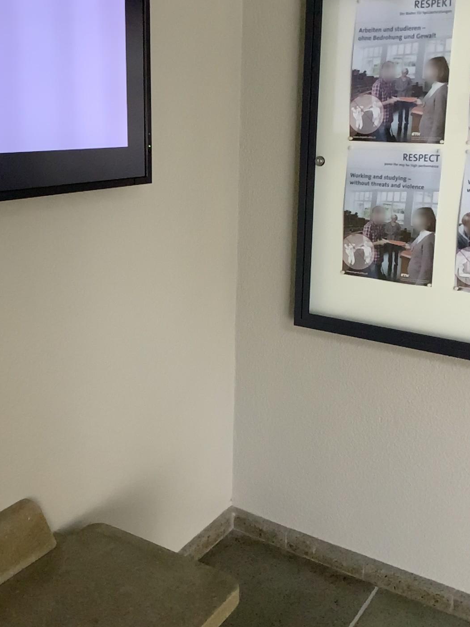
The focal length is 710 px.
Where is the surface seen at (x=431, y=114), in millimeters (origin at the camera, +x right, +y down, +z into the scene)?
(576, -584, 2057)

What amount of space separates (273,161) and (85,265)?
2.64 feet

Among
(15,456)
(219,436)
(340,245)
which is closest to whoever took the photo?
(15,456)

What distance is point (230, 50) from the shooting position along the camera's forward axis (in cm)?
229

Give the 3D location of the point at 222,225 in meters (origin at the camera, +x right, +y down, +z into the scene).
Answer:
(-0.04, -0.31, 2.45)

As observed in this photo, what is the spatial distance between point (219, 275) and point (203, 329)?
196 millimetres

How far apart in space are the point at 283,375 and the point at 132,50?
1.25 m

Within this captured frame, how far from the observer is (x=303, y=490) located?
2637 mm

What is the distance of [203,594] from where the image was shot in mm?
1741

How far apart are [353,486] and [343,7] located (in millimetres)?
1583

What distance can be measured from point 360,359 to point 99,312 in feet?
2.95

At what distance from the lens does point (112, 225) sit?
1.98m

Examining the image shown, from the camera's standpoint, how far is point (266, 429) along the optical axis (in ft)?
8.75

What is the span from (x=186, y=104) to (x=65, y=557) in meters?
1.33

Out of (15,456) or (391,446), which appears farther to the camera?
(391,446)

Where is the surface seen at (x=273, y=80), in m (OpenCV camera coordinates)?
(0.13, -0.77, 2.31)

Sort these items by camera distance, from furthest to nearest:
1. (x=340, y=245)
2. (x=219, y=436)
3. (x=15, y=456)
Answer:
(x=219, y=436), (x=340, y=245), (x=15, y=456)

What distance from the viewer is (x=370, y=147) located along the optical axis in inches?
86.2

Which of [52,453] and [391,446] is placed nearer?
[52,453]

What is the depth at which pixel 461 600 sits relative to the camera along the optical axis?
2.37 metres

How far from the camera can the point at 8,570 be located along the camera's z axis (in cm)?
179

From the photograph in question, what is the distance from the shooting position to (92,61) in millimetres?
1688
